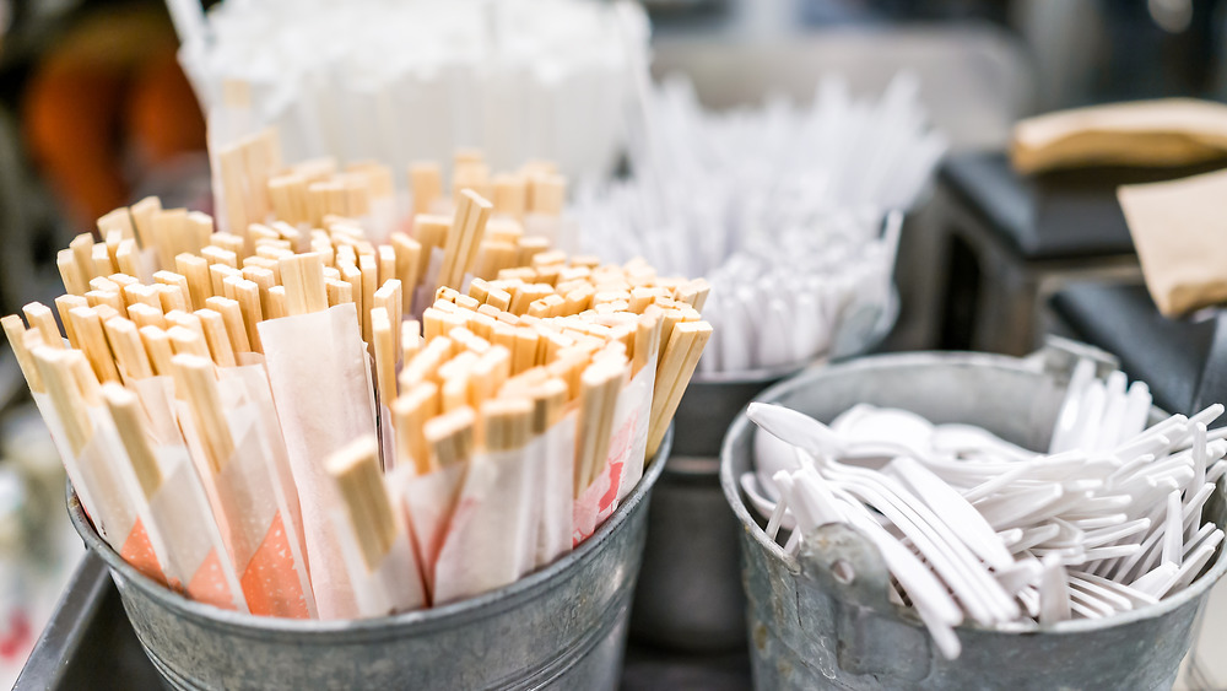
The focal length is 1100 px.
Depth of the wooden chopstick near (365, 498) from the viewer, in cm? 29.1 cm
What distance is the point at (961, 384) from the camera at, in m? 0.458 m
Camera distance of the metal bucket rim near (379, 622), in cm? 30.1 cm
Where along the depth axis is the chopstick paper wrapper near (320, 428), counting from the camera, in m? 0.345 m
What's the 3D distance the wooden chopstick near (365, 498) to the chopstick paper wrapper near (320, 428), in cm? 6.2 cm
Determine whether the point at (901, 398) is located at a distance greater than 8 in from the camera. yes
